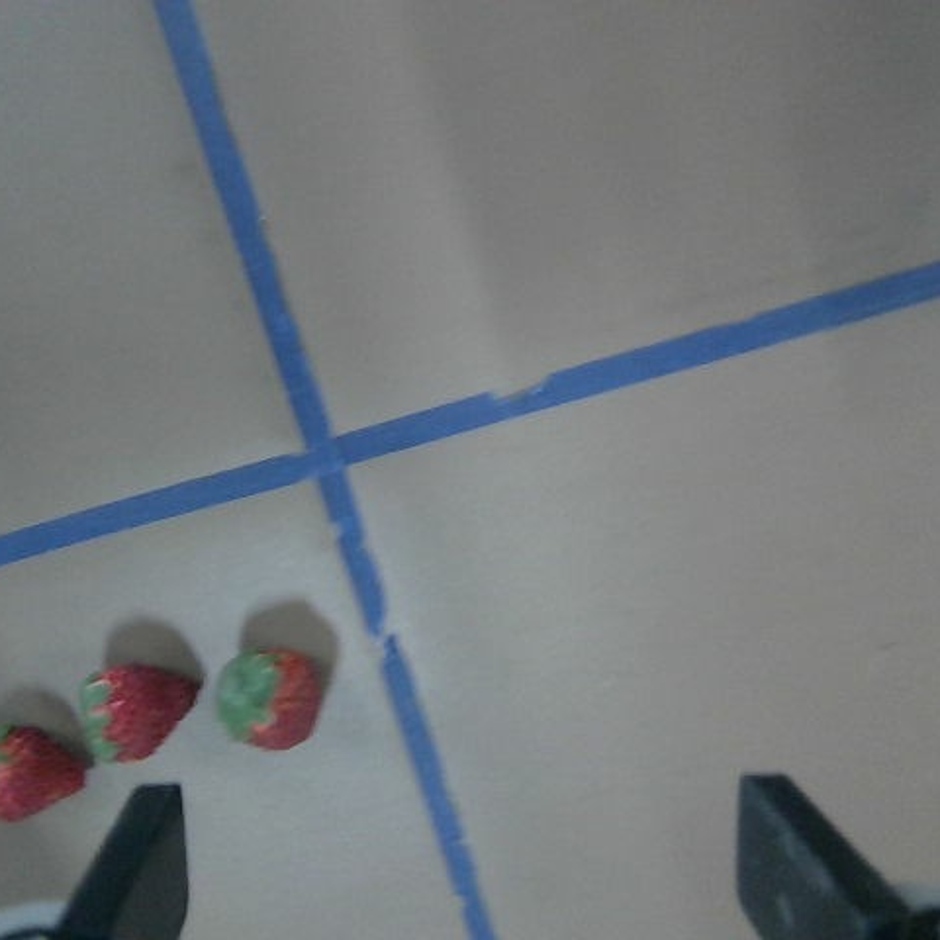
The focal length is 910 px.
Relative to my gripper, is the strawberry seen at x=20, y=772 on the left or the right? left
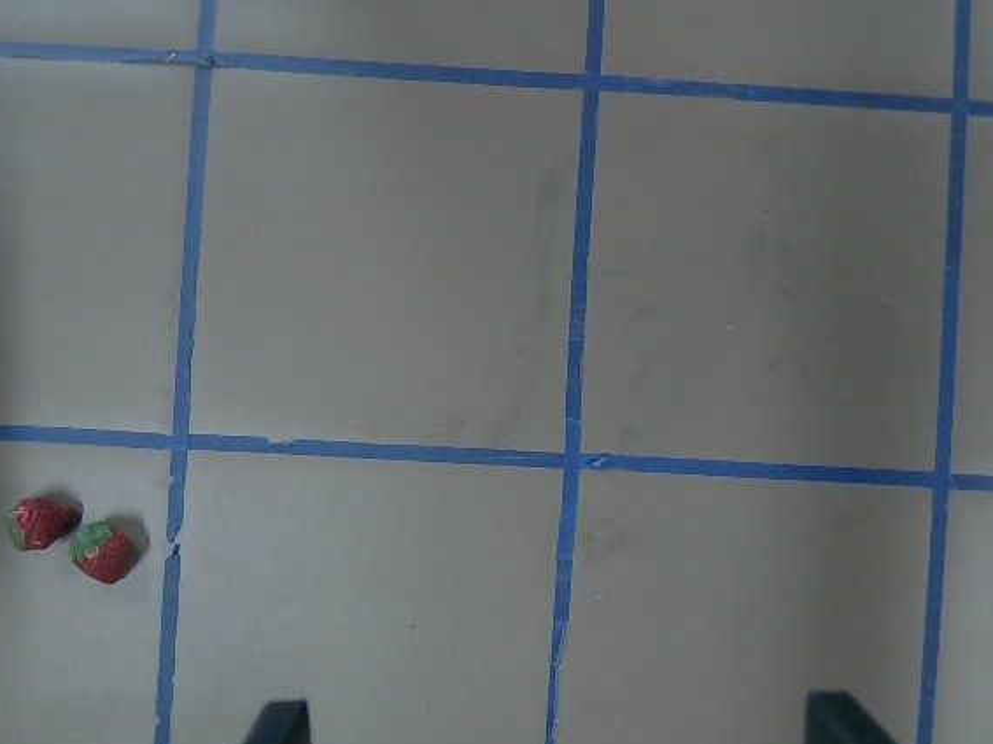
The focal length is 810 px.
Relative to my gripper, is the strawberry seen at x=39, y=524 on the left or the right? left
